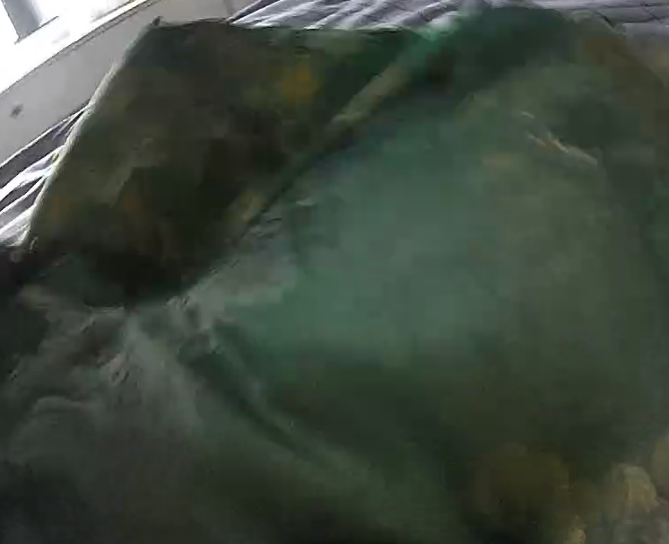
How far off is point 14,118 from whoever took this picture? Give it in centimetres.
~162.2 centimetres.
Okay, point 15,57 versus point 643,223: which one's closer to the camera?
Point 643,223.
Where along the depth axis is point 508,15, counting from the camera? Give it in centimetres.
~16.7 centimetres.
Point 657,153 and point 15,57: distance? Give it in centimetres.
~275.7 centimetres.
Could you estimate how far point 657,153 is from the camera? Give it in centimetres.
~12.2 centimetres.
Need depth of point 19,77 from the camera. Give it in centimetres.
~159.8 centimetres.
